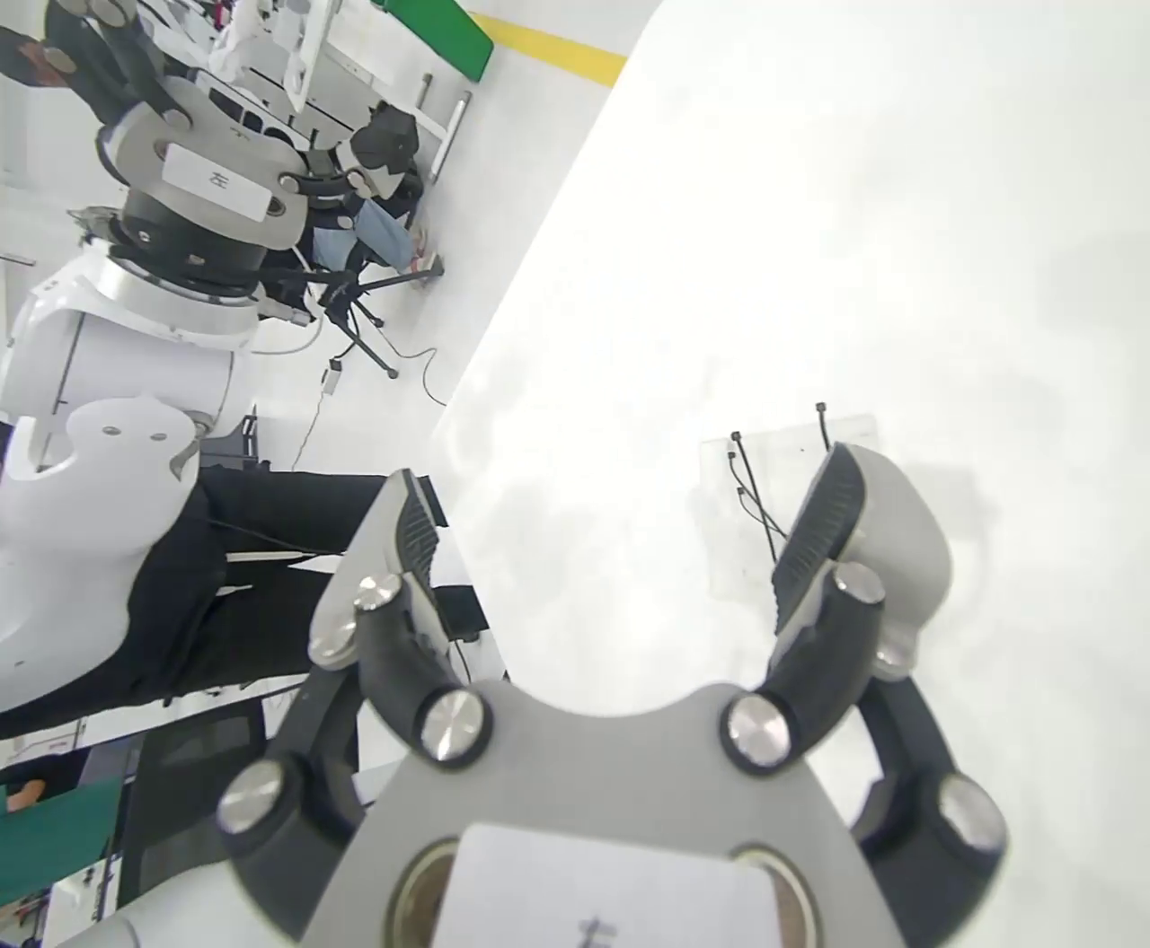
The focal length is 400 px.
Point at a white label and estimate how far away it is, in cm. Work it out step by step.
Pixel: (521, 890)
Edge pixels: (449, 886), (772, 886)
Apparent size = 772 - 449 = 323 px
Actual size ≈ 3.5 cm
Depth = focal length * actual size / apparent size = 400 * 3.5 / 323 = 4.3 cm
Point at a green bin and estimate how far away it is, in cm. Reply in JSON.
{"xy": [441, 24], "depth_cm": 185.1}
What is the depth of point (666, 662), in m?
0.279
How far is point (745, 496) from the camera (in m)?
0.259
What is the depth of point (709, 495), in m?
0.276
